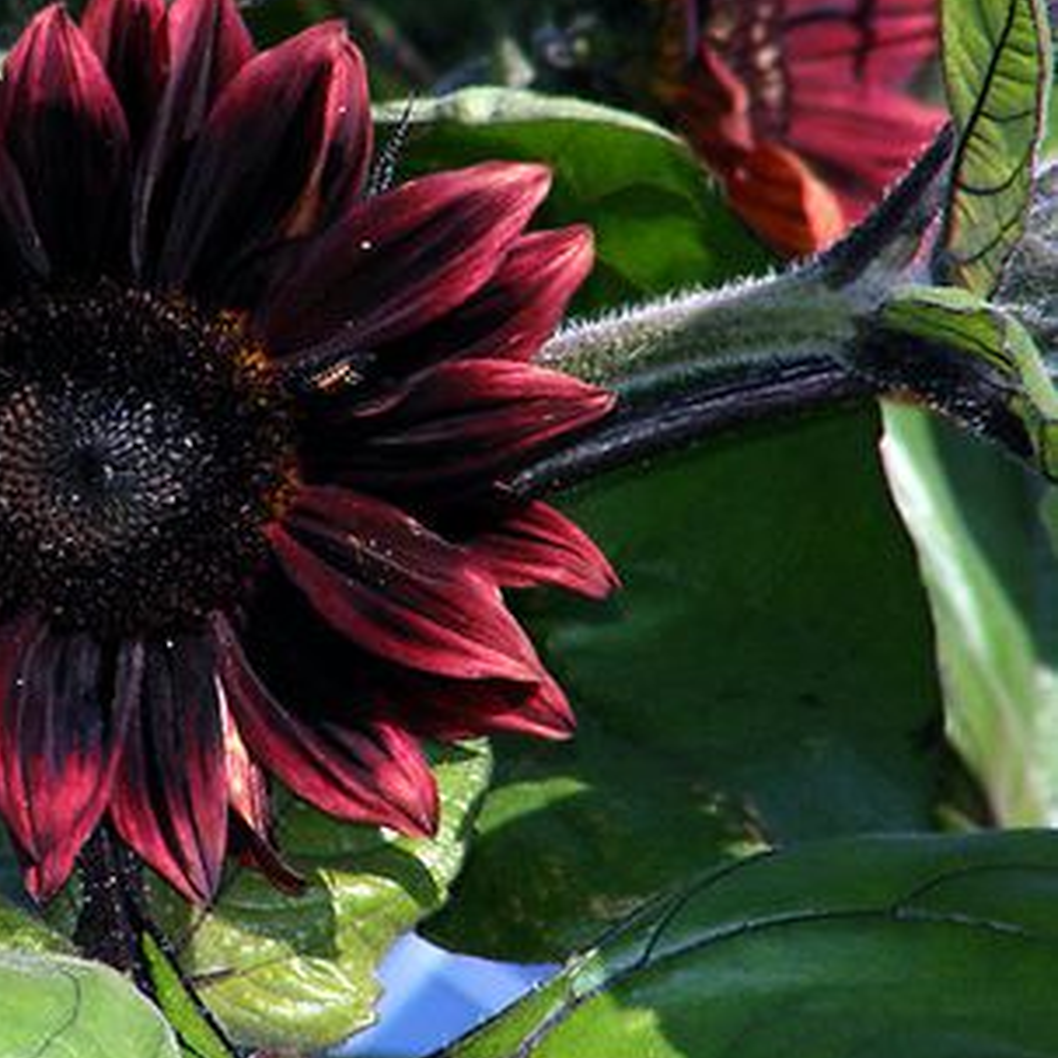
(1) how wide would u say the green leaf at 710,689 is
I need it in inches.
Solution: About 4.0 in
